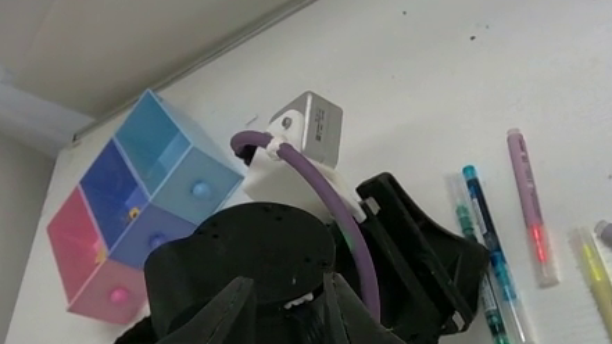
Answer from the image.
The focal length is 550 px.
- If you want to line up with the pink pen near (547, 275), is it a left or a right move?
[A] right
[B] left
- A
- Along the approach direction, how far must the gripper still advance to reach the yellow pen near (584, 243)?
[A] 7 cm
[B] 13 cm
[C] 3 cm
- B
- how far from the teal pen near (489, 301) are the gripper tips right now
[A] 12 cm
[B] 5 cm
[C] 25 cm
- C
